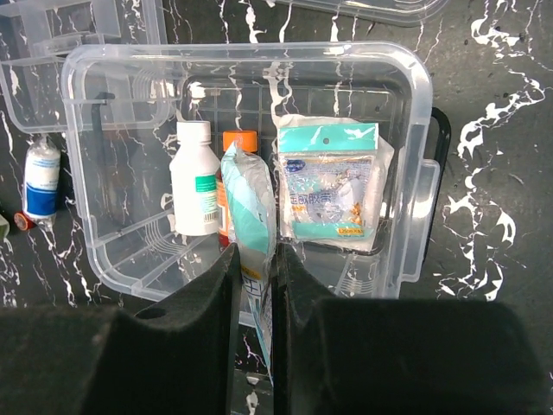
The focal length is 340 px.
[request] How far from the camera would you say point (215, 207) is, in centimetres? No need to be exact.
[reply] 31
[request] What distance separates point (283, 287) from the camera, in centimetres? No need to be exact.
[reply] 9
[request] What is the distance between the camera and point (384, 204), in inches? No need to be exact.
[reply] 11
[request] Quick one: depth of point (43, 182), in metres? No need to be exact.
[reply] 0.38
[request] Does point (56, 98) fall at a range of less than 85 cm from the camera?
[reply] yes
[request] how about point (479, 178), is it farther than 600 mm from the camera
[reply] no
